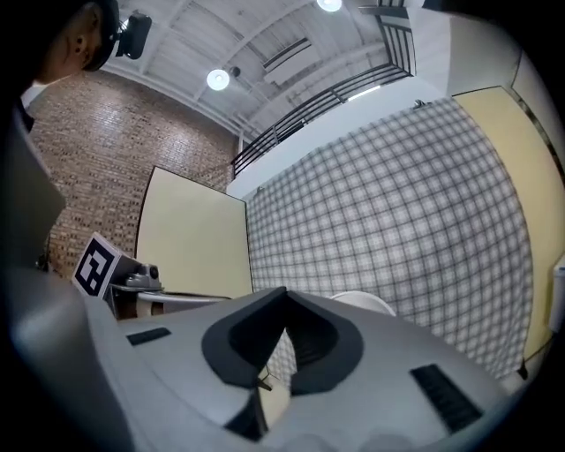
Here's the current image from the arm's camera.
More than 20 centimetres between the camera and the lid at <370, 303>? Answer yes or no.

yes

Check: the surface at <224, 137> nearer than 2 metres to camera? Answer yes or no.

no

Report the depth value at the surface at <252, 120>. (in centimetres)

317.7 centimetres

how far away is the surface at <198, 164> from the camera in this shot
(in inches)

94.1 inches

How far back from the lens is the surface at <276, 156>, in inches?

73.0 inches

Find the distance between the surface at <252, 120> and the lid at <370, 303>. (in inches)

174.2 inches

